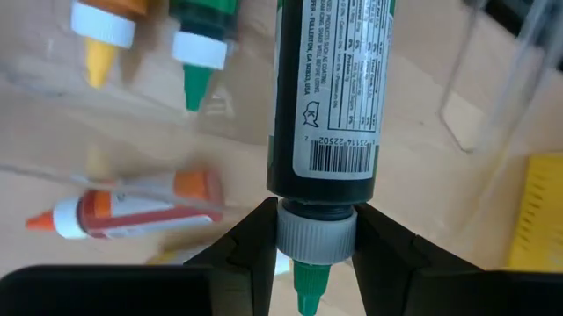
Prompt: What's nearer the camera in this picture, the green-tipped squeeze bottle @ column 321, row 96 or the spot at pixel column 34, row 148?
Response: the green-tipped squeeze bottle @ column 321, row 96

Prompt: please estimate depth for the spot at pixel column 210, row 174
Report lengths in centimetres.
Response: 19.9 cm

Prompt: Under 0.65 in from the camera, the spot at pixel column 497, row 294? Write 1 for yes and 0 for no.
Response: 0

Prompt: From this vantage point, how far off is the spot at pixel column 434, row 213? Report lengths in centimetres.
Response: 22.1 cm

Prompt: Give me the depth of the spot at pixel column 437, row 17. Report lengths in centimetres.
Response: 18.5 cm

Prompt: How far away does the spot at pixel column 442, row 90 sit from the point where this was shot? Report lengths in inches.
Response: 7.8 in

